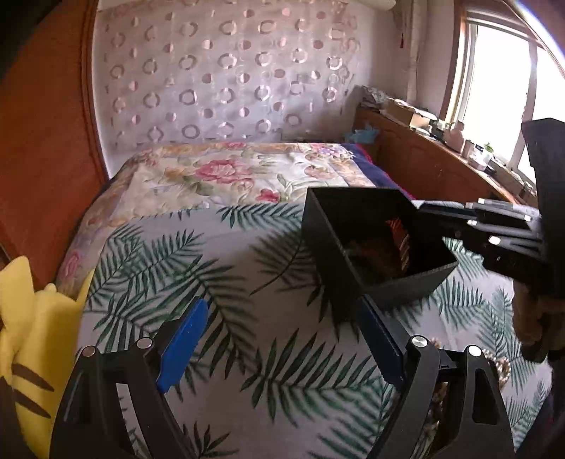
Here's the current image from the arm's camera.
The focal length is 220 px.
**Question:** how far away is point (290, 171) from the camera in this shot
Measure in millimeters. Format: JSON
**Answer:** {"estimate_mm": 999}

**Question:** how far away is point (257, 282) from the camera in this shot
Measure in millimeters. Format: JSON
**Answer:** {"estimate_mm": 201}

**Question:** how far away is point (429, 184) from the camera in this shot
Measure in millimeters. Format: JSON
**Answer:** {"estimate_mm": 1261}

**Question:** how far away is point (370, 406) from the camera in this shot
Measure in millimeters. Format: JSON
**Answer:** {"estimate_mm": 122}

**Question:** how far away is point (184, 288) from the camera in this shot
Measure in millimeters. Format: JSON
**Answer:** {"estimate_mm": 187}

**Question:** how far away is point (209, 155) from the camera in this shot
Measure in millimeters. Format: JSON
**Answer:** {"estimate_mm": 1074}

